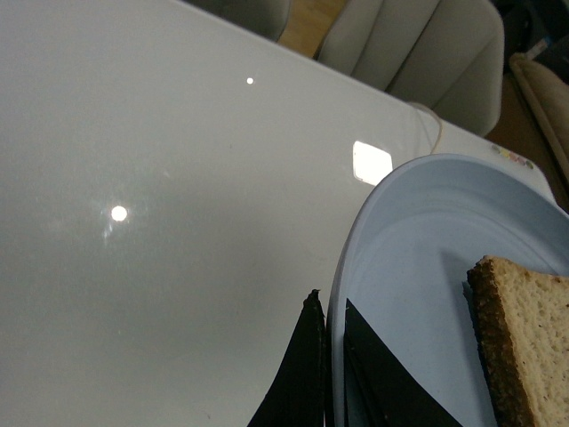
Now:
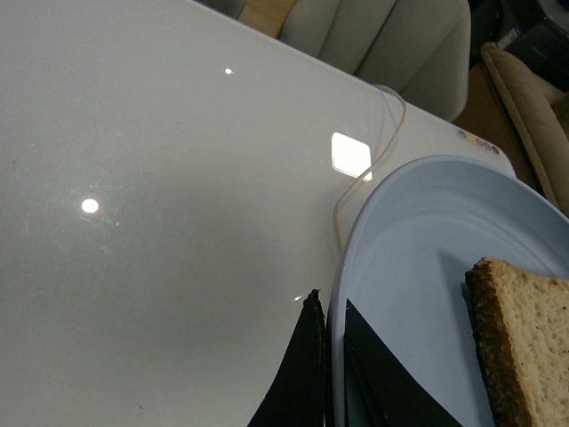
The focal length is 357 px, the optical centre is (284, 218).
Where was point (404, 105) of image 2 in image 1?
[440, 123]
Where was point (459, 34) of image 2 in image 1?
[492, 50]
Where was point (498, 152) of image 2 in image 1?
[532, 167]
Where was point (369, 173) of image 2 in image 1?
hidden
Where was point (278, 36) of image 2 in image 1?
[315, 57]
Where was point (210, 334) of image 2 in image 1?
[266, 349]
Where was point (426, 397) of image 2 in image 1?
on the gripper
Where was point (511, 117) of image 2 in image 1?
[542, 129]
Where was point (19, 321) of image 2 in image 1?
[100, 335]
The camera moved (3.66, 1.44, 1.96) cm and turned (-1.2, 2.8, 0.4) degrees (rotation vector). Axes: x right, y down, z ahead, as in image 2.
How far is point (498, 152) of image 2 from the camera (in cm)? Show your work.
Match in image 1: (532, 167)
Lens distortion: small
Without the rotation = (532, 167) rotated by (1.2, -2.8, -0.4) degrees = (507, 159)
Shift in x = 507 - 498 = 9 px, too small to triangulate
Depth by eye: about 82.4 cm
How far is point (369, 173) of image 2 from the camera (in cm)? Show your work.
Match in image 1: hidden, so can't triangulate
Depth by eye: about 56.9 cm
